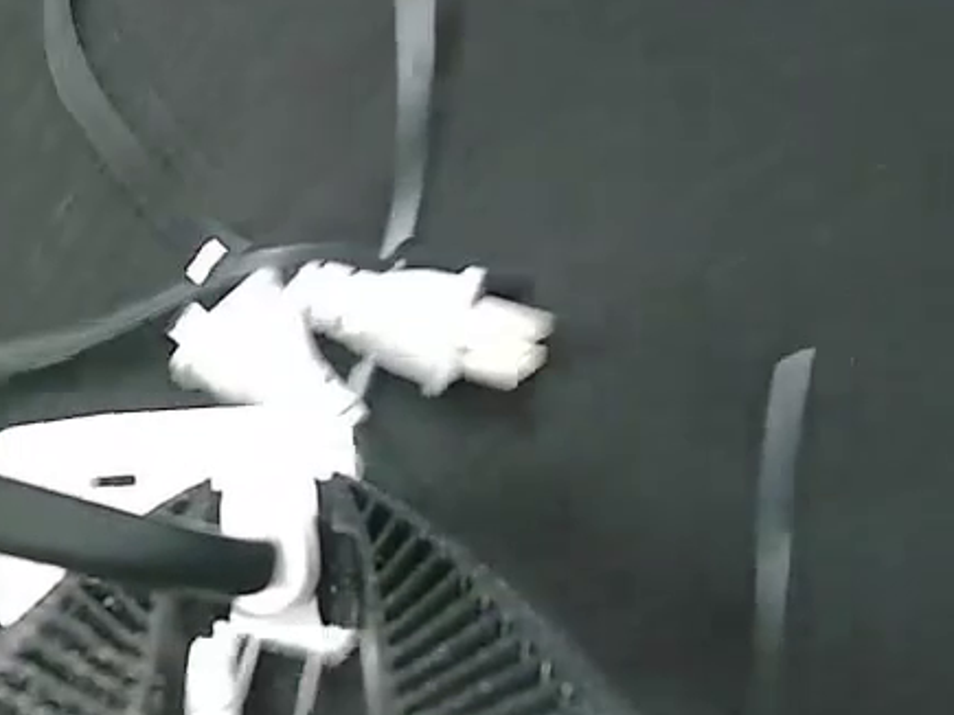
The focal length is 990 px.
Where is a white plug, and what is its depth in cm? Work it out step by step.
Pixel: (426, 321)
Endpoints: (313, 327), (548, 335)
Size in pixels = √((548 - 313)² + (335 - 327)²) = 235 px
Actual size ≈ 5.0 cm
Distance from the camera = focal length × actual size / size in pixels = 990 × 5.0 / 235 = 21.1 cm
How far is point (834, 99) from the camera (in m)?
0.233
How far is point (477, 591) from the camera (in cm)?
10.6
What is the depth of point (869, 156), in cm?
22.8
